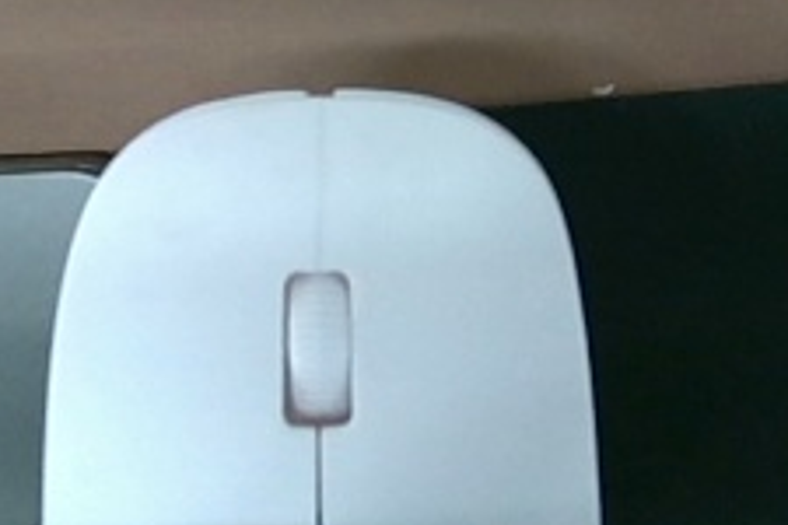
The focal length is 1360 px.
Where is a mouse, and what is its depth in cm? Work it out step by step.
Pixel: (323, 474)
Endpoints: (42, 504), (596, 498)
Apparent span = sqrt((596 - 42)^2 + (504 - 498)^2) = 554 px
True span: about 5.7 cm
Depth = focal length * true span / apparent span = 1360 * 5.7 / 554 = 14.0 cm
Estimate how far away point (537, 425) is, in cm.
14.1
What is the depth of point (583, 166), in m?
0.219
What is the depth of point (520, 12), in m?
0.216
